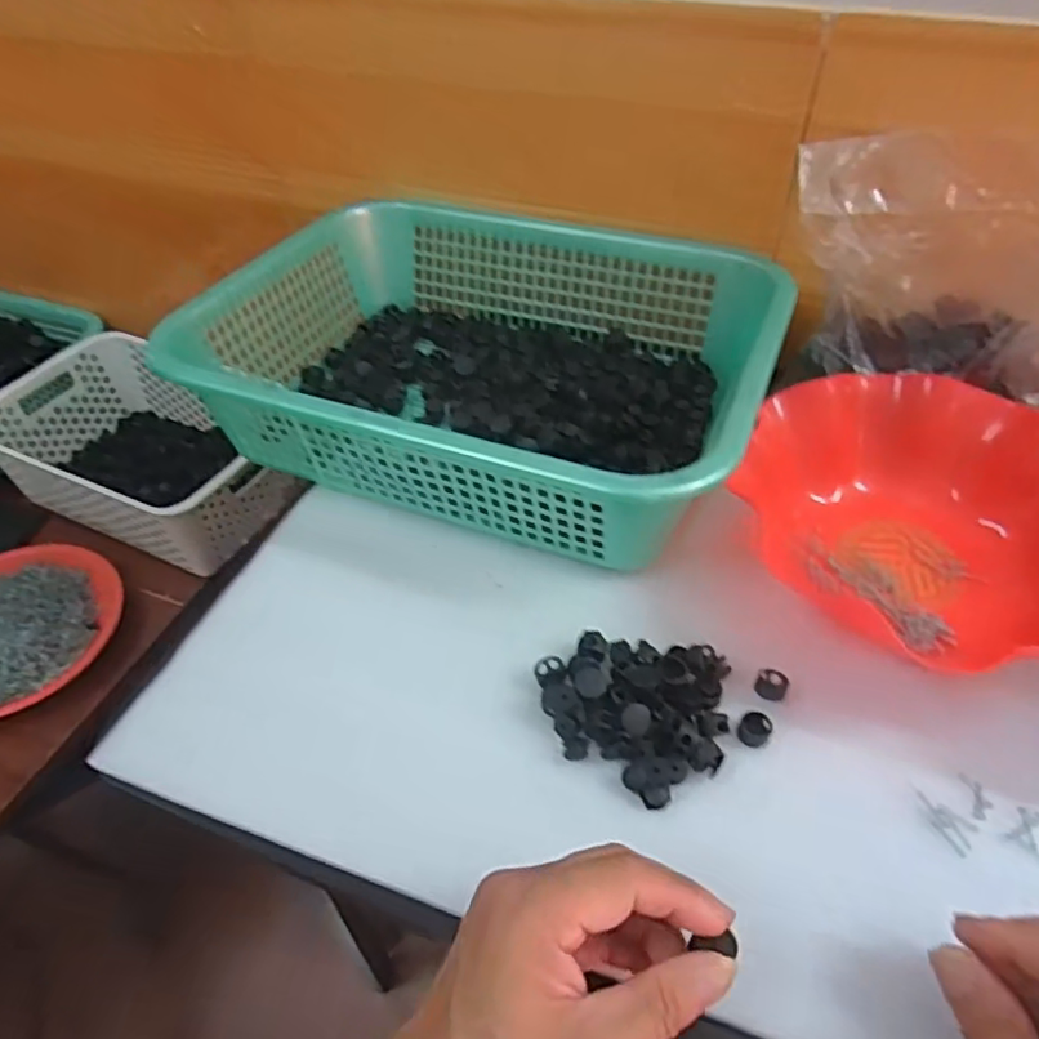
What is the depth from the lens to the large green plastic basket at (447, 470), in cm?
54.1
